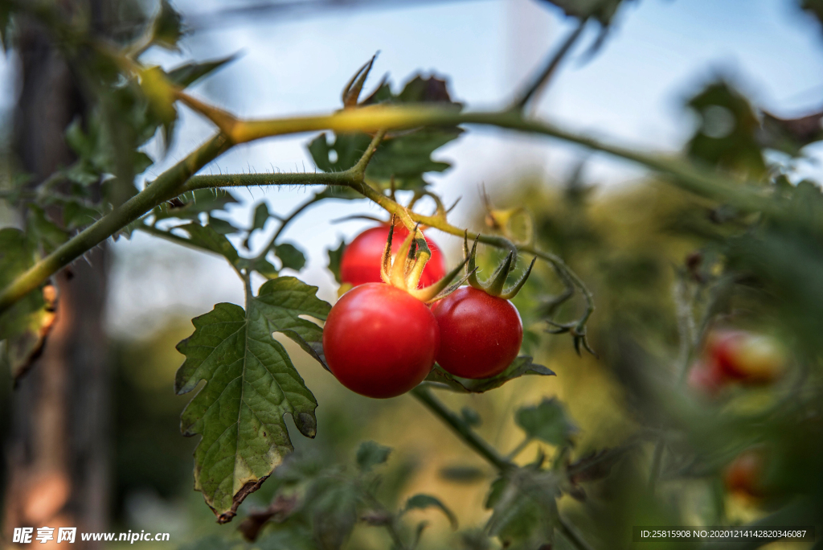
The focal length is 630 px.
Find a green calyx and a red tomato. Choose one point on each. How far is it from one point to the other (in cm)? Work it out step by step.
Green calyx: pixel (415, 266), depth ≈ 15.6 cm
Red tomato: pixel (380, 340), depth ≈ 13.9 cm
Difference across the image ≈ 1.8 cm
Depth difference = 15.6 - 13.9 = 1.7 cm
Total distance = √(difference across the image² + depth difference²) = √(1.8² + 1.7²) = 2.5 cm
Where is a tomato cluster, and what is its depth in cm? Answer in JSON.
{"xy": [411, 328], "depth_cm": 14.2}
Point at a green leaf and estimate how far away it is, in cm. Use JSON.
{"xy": [247, 389], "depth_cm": 15.7}
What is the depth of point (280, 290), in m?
0.166
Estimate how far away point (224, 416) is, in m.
0.154
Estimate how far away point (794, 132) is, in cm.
23.2
